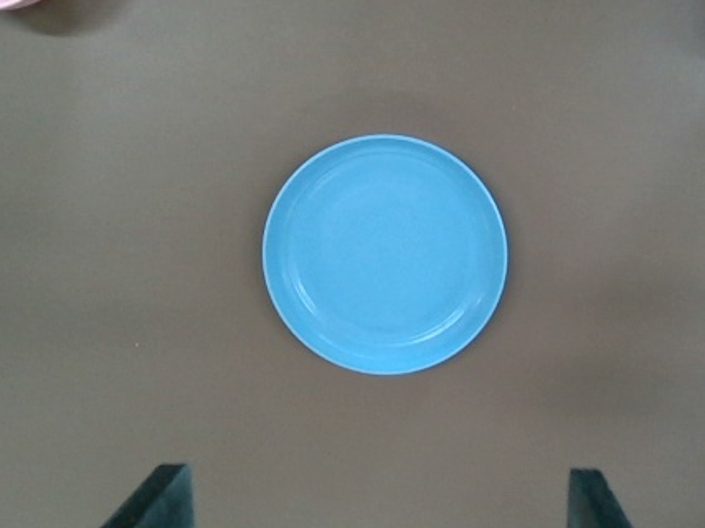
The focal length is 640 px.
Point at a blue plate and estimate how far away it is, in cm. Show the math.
Pixel: (385, 249)
Opposite edges: (263, 254), (506, 254)
Apparent size = 506 − 263 = 243 px
Real size ≈ 20.1 cm
Distance from the camera = focal length × real size ÷ apparent size = 640 × 20.1 ÷ 243 = 52.9 cm
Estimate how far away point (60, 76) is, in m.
0.517
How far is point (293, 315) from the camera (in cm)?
54.0
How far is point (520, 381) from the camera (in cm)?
56.2
